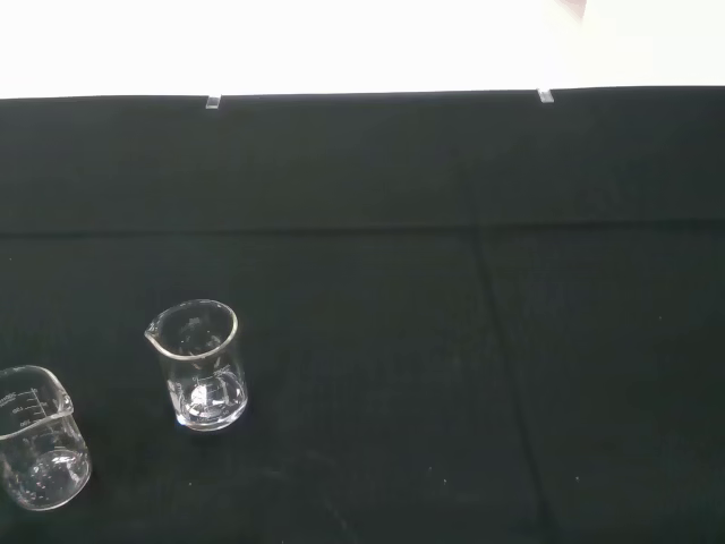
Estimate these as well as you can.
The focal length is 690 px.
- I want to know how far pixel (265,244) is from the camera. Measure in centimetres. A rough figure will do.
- 80 cm.
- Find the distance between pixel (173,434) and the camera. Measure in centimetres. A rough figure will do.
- 60 cm.
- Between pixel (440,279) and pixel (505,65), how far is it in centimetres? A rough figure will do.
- 55 cm.
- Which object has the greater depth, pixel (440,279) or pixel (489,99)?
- Pixel (489,99).
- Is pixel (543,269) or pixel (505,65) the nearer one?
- Pixel (543,269).
